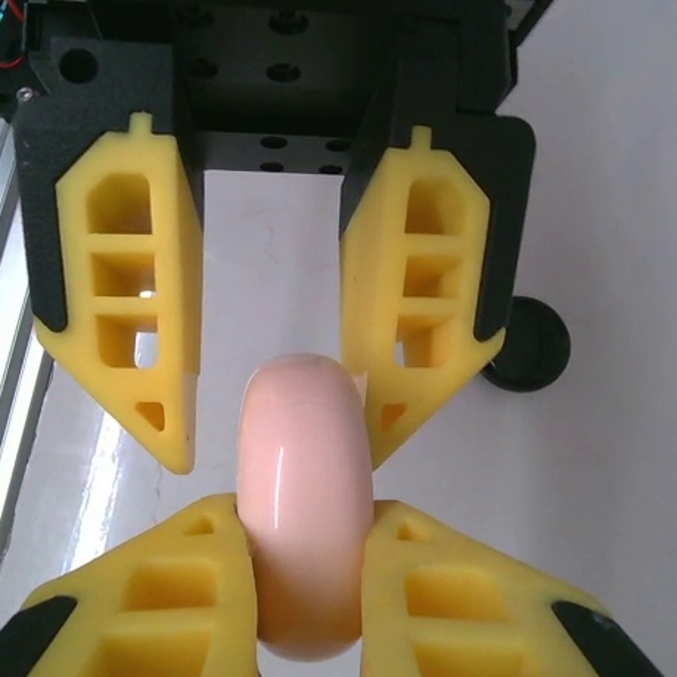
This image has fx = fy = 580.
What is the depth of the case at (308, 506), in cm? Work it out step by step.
Actual size ≈ 1.9 cm
Opposite edges: (238, 506), (372, 506)
Apparent size = 372 − 238 = 134 px
Distance = focal length × actual size ÷ apparent size = 580 × 1.9 ÷ 134 = 8.2 cm
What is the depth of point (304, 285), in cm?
31.6
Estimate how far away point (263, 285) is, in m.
0.317
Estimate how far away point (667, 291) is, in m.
0.309
